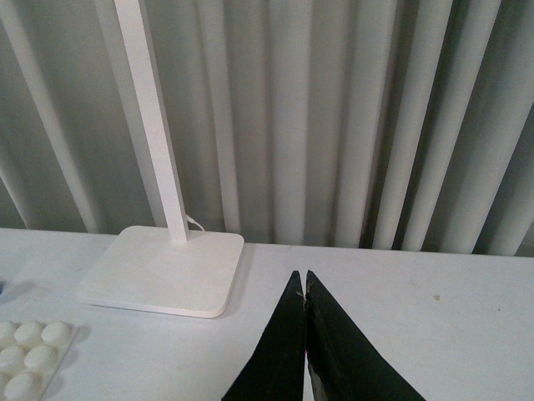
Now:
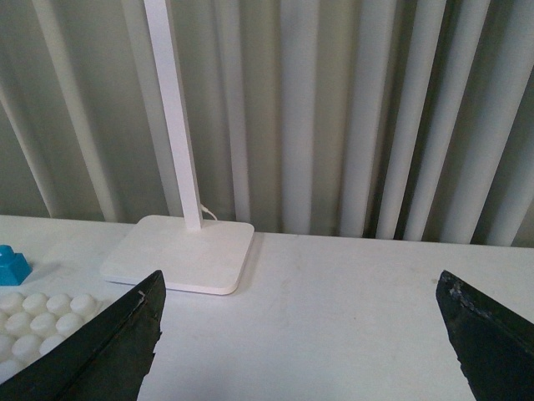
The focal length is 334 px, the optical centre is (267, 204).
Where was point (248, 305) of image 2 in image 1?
[237, 329]
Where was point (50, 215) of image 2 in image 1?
[25, 224]
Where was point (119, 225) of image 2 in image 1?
[99, 237]
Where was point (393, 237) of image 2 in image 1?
[391, 247]
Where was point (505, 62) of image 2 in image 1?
[517, 62]
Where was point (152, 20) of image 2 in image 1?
[123, 15]
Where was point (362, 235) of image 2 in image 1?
[359, 244]
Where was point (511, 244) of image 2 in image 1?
[515, 253]
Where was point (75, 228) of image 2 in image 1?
[51, 240]
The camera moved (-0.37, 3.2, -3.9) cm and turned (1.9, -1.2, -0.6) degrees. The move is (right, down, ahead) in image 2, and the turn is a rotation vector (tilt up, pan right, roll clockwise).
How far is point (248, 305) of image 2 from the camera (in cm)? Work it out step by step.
In image 1: (237, 329)
Lens distortion: small
Corrected for the turn = (237, 329) rotated by (-1.9, 1.2, 0.6) degrees = (242, 341)
Parallax in y = 341 - 305 = 36 px
Pixels from centre = 341 - 204 = 137 px
Depth = (focal length · move down - pixels from centre · move ahead) / parallax = (334 · 3.2 - 137 · (-3.9)) / 36 = (1068.8 - (-534.3)) / 36 = 1603.1 / 36 = 44.5 cm
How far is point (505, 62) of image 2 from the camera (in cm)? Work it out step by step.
In image 1: (517, 62)
Lens distortion: small
Corrected for the turn = (517, 62) rotated by (-1.9, 1.2, 0.6) degrees = (526, 75)
Parallax in x = 526 - 505 = 21 px
Pixels from centre = 526 - 267 = 259 px
Depth = (focal length · move right - pixels from centre · move ahead) / parallax = (334 · (-0.37) - 259 · (-3.9)) / 21 = (-123.58 - (-1010.1)) / 21 = 886.52 / 21 = 42.2 cm
